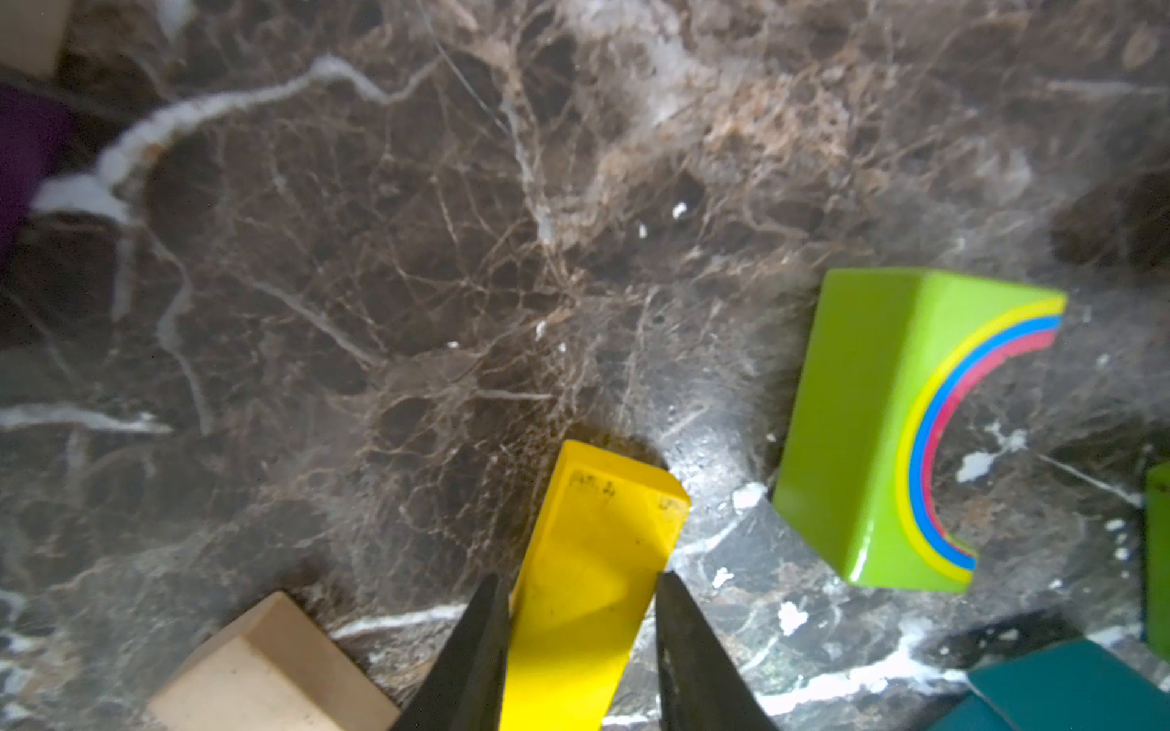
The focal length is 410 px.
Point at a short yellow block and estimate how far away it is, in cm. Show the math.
Position in the image: (615, 508)
Opposite edges: (518, 578), (641, 620)
Apparent size = √((641 - 518)² + (620 - 578)²) = 130 px
Real size ≈ 3.0 cm
Depth = focal length × real size / apparent size = 410 × 3.0 / 130 = 9.5 cm
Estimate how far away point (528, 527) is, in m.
0.10
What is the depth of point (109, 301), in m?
0.09
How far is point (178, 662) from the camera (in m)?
0.10
